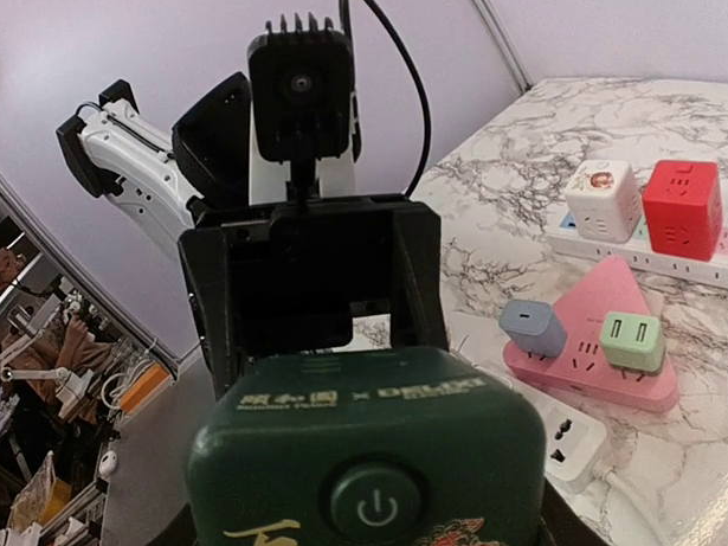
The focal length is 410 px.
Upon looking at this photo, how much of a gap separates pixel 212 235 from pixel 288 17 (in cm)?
70.3

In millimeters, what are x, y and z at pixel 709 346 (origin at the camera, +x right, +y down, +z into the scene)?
(271, 58, 237)

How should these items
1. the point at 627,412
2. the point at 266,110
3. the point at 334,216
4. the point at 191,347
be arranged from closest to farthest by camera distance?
the point at 266,110 < the point at 334,216 < the point at 627,412 < the point at 191,347

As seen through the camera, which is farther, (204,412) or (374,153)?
(374,153)

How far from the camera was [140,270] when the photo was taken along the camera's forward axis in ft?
2.37

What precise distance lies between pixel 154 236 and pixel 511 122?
2.150 ft

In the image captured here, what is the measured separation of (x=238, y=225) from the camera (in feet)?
0.56

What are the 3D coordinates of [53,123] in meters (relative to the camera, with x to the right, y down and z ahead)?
(-0.573, -0.275, 0.569)

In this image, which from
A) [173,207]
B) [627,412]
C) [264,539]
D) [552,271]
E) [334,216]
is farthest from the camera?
[552,271]

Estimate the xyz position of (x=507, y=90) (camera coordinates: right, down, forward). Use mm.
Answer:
(347, -438, 879)

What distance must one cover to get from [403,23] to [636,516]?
881 millimetres

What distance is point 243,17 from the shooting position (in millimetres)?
636

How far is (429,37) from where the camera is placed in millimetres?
774

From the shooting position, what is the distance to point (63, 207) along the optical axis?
0.62 metres

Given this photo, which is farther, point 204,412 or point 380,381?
point 204,412

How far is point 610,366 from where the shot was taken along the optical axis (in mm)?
257

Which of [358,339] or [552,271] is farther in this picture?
[358,339]

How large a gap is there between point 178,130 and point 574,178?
336 mm

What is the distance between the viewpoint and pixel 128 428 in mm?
732

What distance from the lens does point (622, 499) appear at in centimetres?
21.0

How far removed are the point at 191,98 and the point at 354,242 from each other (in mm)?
650

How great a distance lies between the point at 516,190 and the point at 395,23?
468 mm

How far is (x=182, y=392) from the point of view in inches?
27.72
